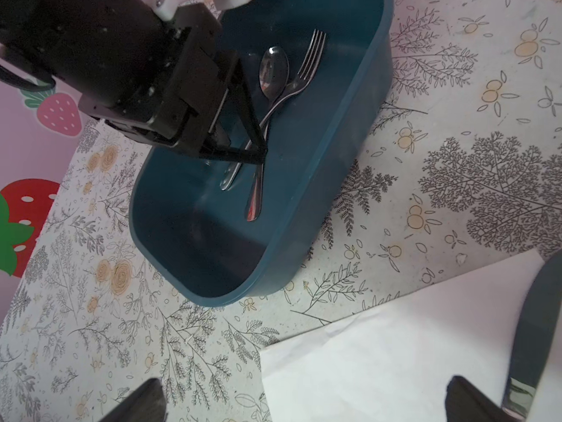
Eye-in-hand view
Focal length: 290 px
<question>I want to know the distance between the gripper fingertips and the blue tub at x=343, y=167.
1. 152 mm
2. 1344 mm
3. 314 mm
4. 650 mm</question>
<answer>1. 152 mm</answer>
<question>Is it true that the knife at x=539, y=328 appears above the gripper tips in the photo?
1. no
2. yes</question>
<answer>2. yes</answer>
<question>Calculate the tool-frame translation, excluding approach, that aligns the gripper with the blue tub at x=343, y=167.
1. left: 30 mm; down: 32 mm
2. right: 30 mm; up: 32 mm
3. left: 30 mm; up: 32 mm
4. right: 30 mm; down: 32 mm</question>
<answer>2. right: 30 mm; up: 32 mm</answer>
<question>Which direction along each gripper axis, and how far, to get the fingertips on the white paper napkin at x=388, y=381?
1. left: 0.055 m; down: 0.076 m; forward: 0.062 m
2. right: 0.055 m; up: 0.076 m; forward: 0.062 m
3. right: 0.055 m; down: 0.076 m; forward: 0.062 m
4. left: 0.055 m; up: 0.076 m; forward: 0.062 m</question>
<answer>3. right: 0.055 m; down: 0.076 m; forward: 0.062 m</answer>
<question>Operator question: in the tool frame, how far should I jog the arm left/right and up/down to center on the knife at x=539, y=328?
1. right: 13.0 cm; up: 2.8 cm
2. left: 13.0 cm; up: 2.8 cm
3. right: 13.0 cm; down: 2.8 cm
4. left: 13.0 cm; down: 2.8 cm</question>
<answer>3. right: 13.0 cm; down: 2.8 cm</answer>
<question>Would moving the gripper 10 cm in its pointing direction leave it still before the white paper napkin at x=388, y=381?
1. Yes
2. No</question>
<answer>2. No</answer>
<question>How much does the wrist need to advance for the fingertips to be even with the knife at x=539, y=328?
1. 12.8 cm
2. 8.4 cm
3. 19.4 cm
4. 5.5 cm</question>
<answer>4. 5.5 cm</answer>
